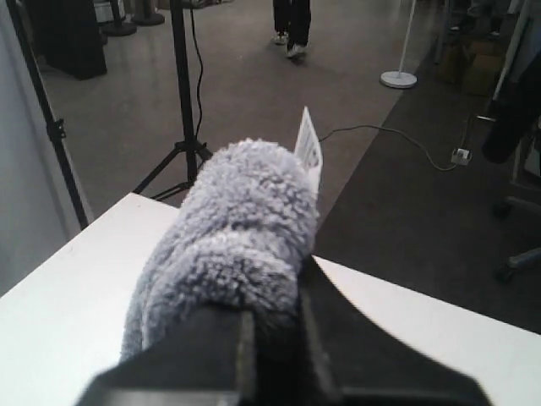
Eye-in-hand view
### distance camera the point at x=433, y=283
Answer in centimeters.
143.8 centimeters

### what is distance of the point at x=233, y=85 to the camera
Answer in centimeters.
280.4 centimeters

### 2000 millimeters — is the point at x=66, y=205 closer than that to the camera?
Yes

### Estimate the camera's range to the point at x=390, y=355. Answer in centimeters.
6.3 centimeters

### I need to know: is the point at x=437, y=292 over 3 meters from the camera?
No

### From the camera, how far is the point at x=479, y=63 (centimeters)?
264.2 centimeters

